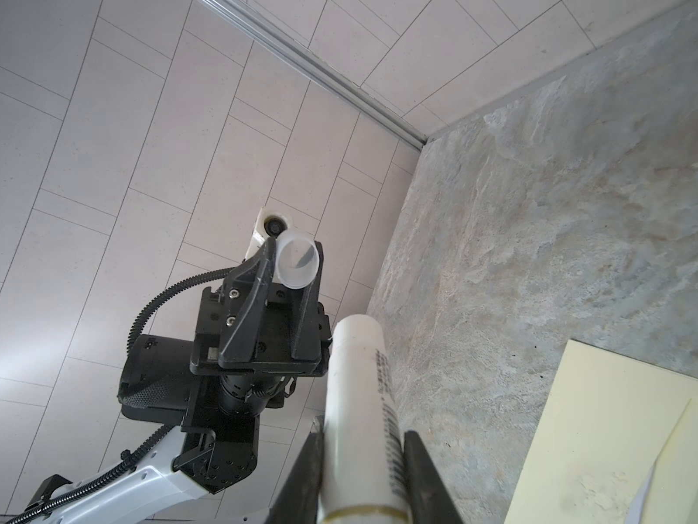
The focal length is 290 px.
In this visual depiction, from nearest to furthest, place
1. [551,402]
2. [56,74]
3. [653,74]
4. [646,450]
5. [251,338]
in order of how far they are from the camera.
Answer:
[251,338] → [646,450] → [551,402] → [653,74] → [56,74]

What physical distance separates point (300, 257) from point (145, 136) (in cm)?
60.7

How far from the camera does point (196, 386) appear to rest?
0.851ft

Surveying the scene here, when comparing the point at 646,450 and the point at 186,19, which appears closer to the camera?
the point at 646,450

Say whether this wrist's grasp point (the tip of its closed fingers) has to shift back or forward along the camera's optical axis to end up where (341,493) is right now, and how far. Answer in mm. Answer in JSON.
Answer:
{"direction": "back", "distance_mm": 22}

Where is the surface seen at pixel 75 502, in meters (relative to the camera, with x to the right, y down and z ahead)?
(-0.273, 0.224, 0.284)

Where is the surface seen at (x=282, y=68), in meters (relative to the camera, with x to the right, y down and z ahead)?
(-0.146, -0.397, 0.681)

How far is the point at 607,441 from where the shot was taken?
9.47 inches

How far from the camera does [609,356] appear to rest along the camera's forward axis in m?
0.262

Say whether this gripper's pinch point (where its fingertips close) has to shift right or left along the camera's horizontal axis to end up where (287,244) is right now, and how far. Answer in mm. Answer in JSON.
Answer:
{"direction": "left", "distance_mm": 38}

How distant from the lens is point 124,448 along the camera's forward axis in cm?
62.0

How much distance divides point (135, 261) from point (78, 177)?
17.1 cm

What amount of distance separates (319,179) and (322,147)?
7.0cm

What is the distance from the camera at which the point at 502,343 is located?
36.3cm

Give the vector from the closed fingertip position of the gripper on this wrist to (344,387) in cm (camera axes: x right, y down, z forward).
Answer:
(-0.3, -1.6, 0.8)

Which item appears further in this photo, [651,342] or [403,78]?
[403,78]

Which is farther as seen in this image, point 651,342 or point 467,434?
point 467,434

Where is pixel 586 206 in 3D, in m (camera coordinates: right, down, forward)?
(0.272, -0.058, 0.333)

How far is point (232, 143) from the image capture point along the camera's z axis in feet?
2.170

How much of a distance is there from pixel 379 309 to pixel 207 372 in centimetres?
48.7

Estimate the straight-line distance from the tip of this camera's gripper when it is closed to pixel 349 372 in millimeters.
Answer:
23

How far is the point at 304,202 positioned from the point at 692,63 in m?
0.617

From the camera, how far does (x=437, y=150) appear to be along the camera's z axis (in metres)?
0.677

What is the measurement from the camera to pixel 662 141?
29.3cm

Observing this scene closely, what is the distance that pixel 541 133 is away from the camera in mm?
432

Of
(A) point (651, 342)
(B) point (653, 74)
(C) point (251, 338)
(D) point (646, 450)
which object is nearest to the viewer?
(C) point (251, 338)

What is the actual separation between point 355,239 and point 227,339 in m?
0.591
